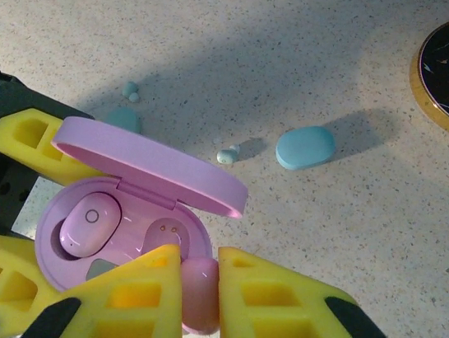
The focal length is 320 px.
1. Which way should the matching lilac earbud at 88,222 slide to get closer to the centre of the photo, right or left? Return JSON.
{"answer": "right"}
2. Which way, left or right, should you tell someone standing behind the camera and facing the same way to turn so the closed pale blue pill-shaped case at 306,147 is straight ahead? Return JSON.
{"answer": "right"}
